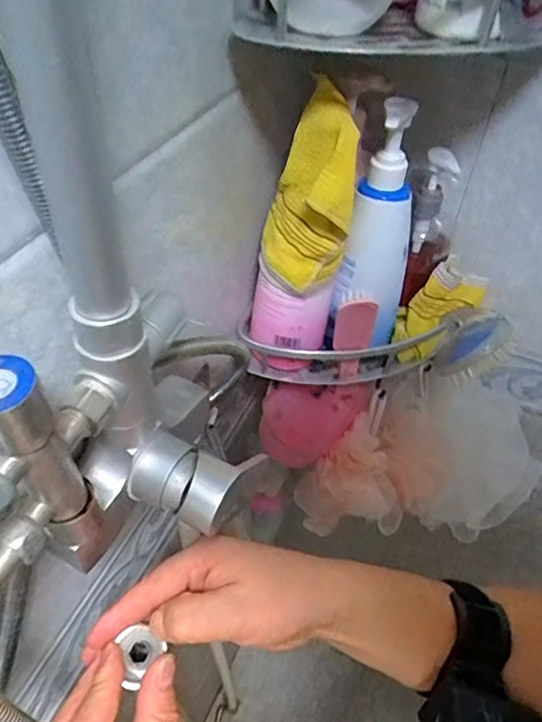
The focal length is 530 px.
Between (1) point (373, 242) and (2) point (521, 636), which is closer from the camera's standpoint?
(2) point (521, 636)

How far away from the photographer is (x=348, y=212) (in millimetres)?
387

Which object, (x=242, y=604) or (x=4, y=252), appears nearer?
(x=4, y=252)

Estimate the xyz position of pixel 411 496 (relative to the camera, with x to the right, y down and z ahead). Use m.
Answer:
(0.148, 0.143, 0.563)

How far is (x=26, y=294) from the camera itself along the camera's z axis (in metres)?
0.253

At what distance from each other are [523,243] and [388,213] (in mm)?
163

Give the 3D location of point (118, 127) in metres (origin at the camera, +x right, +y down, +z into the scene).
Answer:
(-0.078, -0.120, 0.273)

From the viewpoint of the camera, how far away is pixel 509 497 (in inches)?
22.15

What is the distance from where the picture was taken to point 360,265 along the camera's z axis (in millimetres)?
461

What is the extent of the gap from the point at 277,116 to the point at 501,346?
0.287 m

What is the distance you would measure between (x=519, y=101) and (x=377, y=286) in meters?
0.175

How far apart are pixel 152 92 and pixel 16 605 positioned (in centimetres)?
29.9

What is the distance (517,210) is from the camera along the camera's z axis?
1.552ft

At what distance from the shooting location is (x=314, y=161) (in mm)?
376

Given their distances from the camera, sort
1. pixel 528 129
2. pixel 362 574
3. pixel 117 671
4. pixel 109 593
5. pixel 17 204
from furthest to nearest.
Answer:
pixel 109 593, pixel 528 129, pixel 362 574, pixel 117 671, pixel 17 204

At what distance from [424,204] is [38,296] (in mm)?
335

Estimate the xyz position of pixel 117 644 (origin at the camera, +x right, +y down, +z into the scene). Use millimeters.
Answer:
(-85, 157, 296)

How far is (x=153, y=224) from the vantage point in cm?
33.3

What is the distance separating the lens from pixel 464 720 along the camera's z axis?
0.295m

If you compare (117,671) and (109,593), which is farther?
(109,593)

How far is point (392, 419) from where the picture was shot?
0.557 metres

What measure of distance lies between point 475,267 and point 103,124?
39.9cm

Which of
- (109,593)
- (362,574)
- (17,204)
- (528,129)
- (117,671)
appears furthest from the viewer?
(109,593)
